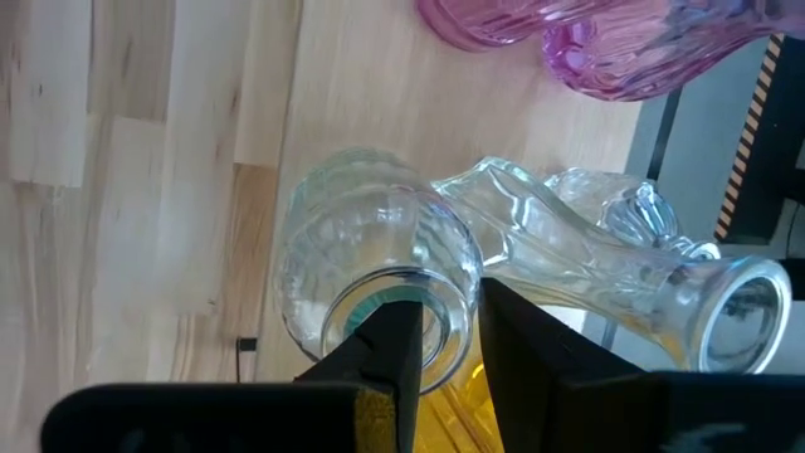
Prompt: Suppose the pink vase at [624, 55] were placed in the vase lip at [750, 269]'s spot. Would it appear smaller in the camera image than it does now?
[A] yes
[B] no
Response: B

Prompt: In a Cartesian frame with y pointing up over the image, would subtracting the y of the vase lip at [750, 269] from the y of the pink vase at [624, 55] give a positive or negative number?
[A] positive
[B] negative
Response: A

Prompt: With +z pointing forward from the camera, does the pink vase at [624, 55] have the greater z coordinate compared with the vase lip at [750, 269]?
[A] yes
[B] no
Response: A

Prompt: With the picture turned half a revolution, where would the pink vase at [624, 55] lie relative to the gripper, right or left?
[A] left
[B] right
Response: A

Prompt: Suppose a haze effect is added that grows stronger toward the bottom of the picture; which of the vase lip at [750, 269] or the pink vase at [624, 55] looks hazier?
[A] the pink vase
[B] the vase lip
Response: B

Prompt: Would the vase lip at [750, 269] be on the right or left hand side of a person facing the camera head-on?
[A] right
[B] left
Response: B

